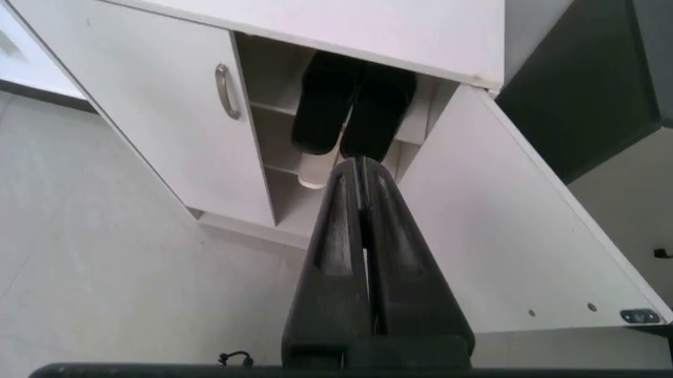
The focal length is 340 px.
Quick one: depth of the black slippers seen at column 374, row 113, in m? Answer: Roughly 0.574 m.
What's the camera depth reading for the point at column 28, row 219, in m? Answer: It's roughly 1.034 m from the lens.
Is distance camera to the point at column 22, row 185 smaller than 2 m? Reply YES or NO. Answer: YES
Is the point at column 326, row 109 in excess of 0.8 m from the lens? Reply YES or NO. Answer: NO
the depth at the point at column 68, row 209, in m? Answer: Close to 1.050 m.
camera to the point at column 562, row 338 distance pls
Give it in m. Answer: I'd estimate 1.074 m.
